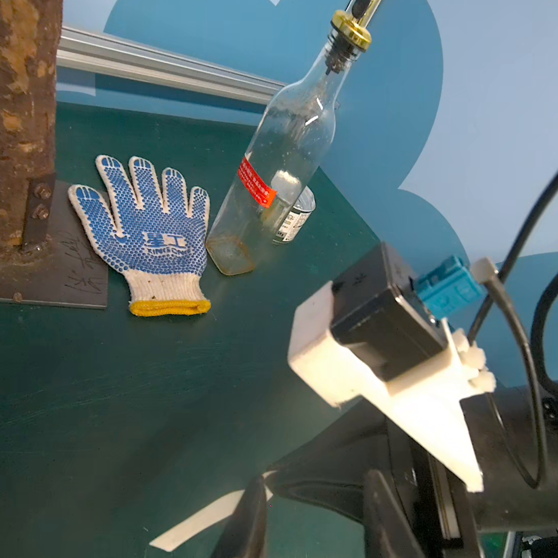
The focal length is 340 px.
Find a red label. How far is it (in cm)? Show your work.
Location: (262, 193)
Edges: (240, 165), (271, 203)
Apparent size = √((271 − 240)² + (203 − 165)²) = 49 px
Actual size ≈ 4.6 cm
Distance from the camera = focal length × actual size / apparent size = 340 × 4.6 / 49 = 31.9 cm
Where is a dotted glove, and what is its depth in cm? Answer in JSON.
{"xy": [146, 236], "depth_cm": 35.4}
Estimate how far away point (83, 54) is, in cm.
37.1
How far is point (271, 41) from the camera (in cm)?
55.7
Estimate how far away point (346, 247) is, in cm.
57.3
